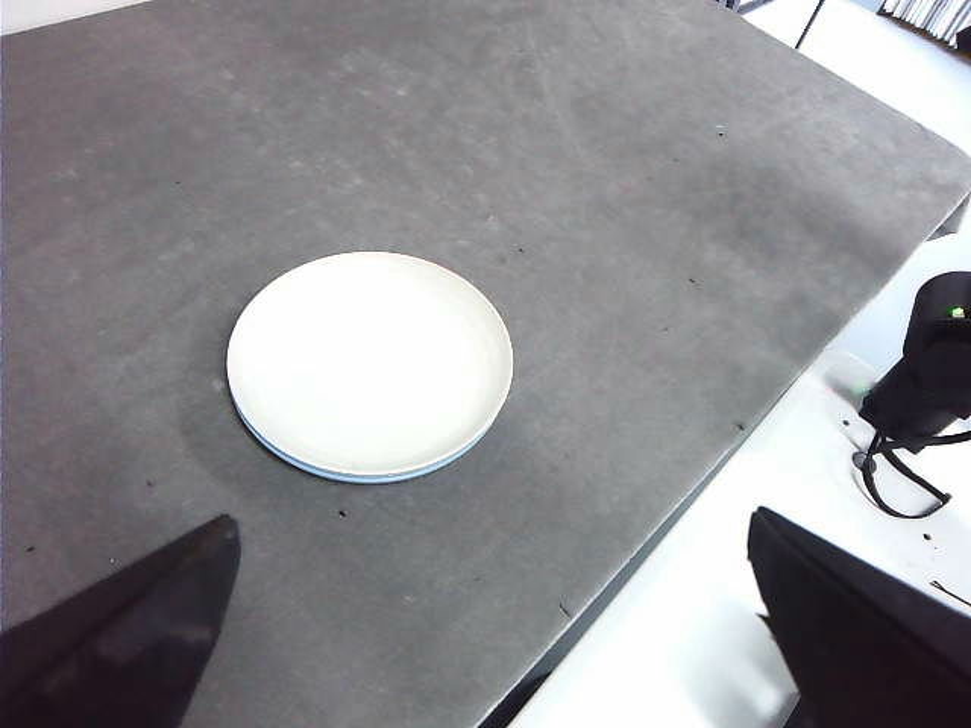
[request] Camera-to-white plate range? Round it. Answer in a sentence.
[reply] The white plate lies at roughly 0.52 meters from the camera.
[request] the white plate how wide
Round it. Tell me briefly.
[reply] In reality, the white plate is 0.20 meters wide.
